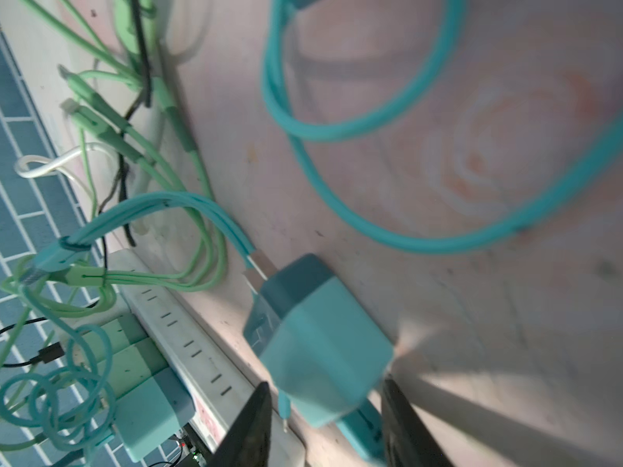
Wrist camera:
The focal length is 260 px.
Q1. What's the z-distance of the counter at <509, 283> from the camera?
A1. 5.9 centimetres

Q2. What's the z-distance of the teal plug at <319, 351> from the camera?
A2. 7.9 centimetres

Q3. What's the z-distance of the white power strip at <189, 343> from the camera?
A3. 21.4 centimetres

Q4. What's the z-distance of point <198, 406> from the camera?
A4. 20.3 centimetres

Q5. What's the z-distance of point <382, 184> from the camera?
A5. 7.4 centimetres

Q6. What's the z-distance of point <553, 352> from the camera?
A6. 5.7 centimetres

